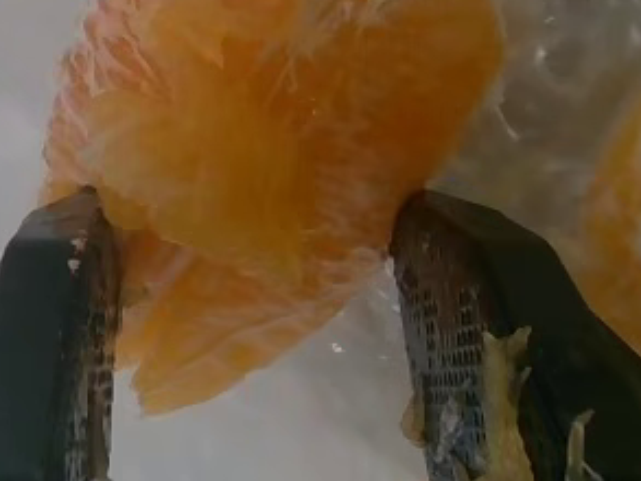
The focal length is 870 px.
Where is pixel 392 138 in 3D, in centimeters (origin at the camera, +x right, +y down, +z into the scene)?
(0.7, -1.1, 9.2)

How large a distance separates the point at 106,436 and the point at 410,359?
3.4 centimetres

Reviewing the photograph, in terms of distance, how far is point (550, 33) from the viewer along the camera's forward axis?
89mm

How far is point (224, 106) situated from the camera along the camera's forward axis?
89mm

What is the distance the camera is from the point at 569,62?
89mm

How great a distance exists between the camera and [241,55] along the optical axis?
88 mm

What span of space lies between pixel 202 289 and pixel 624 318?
0.042 meters

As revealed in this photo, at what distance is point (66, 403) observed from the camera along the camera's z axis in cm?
6.7

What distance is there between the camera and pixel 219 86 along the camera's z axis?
0.088 metres

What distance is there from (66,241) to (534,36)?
1.98 inches

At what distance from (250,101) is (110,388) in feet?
0.110

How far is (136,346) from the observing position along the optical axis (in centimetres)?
10.3

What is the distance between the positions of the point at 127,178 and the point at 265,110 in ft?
0.053

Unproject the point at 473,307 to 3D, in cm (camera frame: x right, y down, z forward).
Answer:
(1.3, 0.6, 8.3)

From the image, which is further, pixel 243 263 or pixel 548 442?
pixel 243 263

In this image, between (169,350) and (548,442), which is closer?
(548,442)

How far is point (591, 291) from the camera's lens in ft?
0.277

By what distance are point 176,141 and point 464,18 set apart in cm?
3.2

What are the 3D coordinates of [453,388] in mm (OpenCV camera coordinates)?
(12, 14, 87)

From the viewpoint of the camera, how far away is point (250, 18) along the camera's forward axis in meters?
0.088
